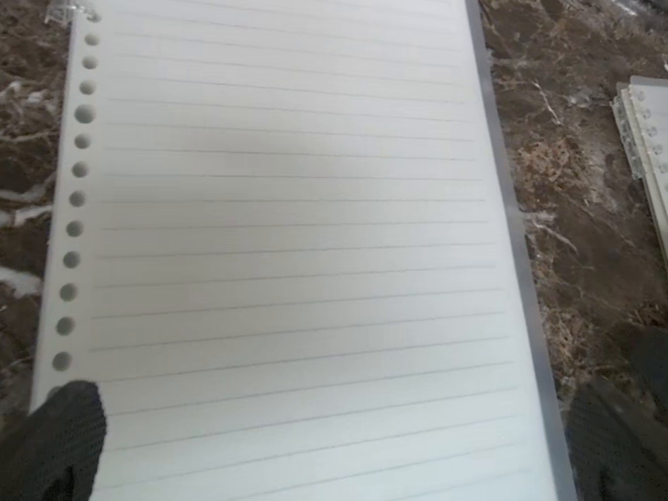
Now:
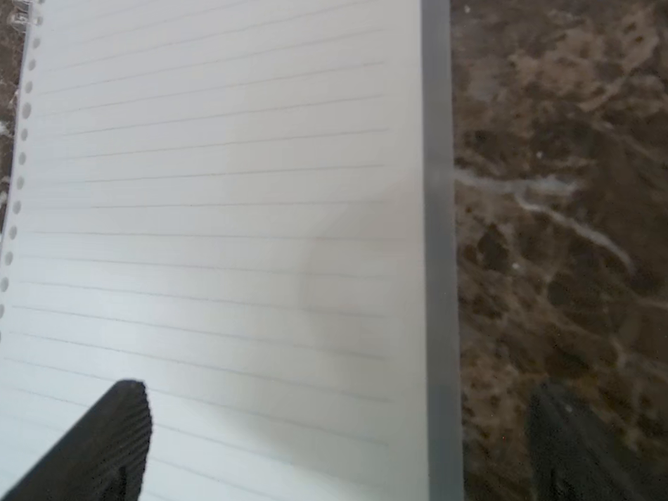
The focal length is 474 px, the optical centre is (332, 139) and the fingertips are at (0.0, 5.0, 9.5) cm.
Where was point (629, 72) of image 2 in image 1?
[562, 166]
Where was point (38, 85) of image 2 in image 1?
[103, 88]
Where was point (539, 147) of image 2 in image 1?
[537, 196]
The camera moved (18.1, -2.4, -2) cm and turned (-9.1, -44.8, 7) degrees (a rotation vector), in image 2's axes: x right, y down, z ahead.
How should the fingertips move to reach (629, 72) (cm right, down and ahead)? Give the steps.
In image 1: (562, 166)
Lens distortion: small
With the camera's turn undone = (562, 166) rotated by (9.1, 44.8, -7) degrees = (1703, -66)
Disparity in x = 1703 - 629 = 1074 px
Pixels from centre = 1703 - 332 = 1371 px
Depth = (focal length * move right - pixels from centre * move ahead) / disparity = (474 * 18.1 - 1371 * (-2)) / 1074 = (8579.4 - (-2742)) / 1074 = 11321.4 / 1074 = 10.5 cm
Right of the camera = (x - centre x) * depth / focal length = (629 - 332) * 10.5 / 474 = 6.6 cm
Down from the camera = (y - centre y) * depth / focal length = (72 - 139) * 10.5 / 474 = -1.5 cm
From the fingertips = (right, down, depth) - fingertips = (6.6, -1.5, 10.5) - (0.0, 5.0, 9.5) = (6.6, -6.5, 1.0) cm
If I closed now, would that point be between the fingertips? no
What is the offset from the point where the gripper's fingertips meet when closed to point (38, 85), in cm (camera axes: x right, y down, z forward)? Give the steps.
In image 1: (103, 88)
Lens distortion: small
With the camera's turn undone = (103, 88) rotated by (9.1, 44.8, -7) degrees = (485, 16)
Disparity in x = 485 - 38 = 447 px
Pixels from centre = 485 - 332 = 153 px
Depth = (focal length * move right - pixels from centre * move ahead) / disparity = (474 * 18.1 - 153 * (-2)) / 447 = (8579.4 - (-306)) / 447 = 8885.4 / 447 = 19.9 cm
Right of the camera: about -12.4 cm
Down from the camera: about -2.1 cm
From the fingertips = (right, down, depth) - fingertips = (-12.4, -2.1, 19.9) - (0.0, 5.0, 9.5) = (-12.4, -7.1, 10.4) cm
If I closed now, would that point be between the fingertips? no
